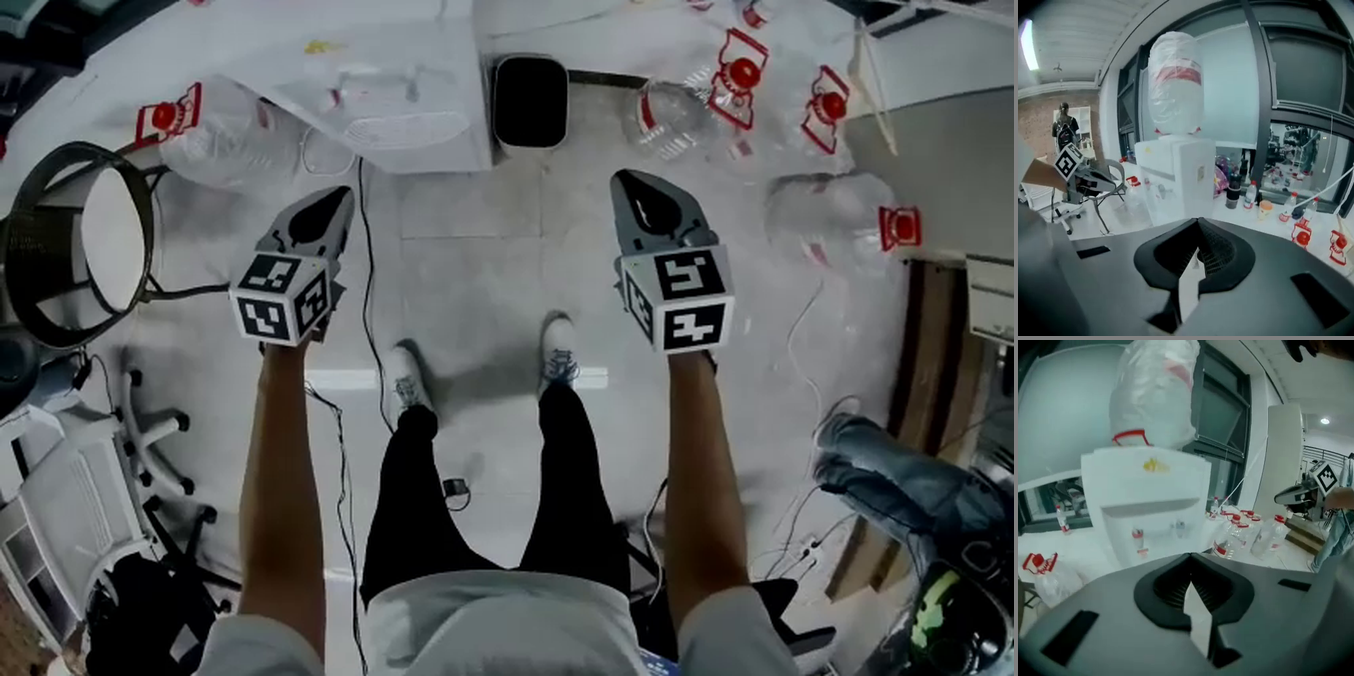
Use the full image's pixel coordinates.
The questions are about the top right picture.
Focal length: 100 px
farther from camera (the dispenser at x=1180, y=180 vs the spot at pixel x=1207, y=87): spot at pixel x=1207, y=87
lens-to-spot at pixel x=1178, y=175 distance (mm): 316
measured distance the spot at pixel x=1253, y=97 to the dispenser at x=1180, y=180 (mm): 813
